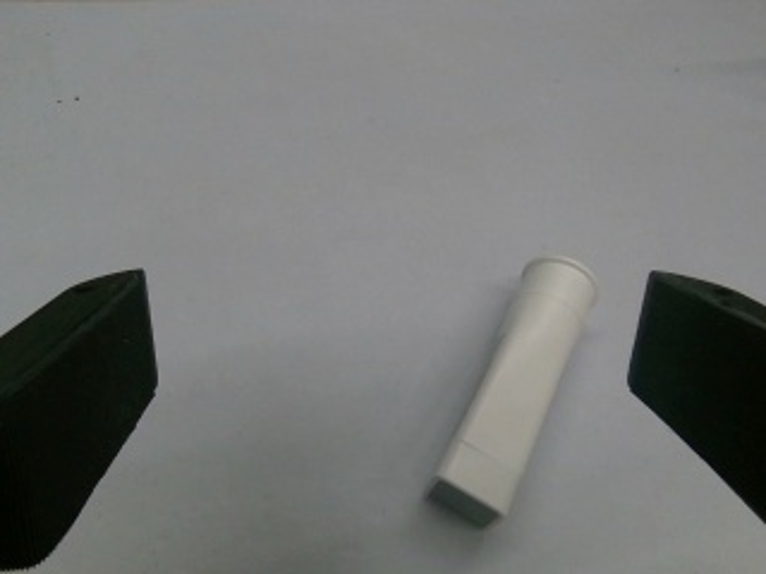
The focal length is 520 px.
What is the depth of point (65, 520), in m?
0.07
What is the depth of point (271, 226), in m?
0.21
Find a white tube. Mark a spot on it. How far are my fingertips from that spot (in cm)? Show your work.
Where the fingertips would meet: at (405, 296), depth ≈ 11.2 cm
White tube: at (515, 388), depth ≈ 15.2 cm
Forward = object depth − fingertip depth = 15.2 − 11.2 = 4.0 cm
Right of the fingertips ≈ 3.6 cm
Down from the fingertips ≈ 2.8 cm
Total distance = √(forward² + right² + down²) = √(4.0² + 3.6² + 2.8²) = 6.1 cm
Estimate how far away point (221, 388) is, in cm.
16.5
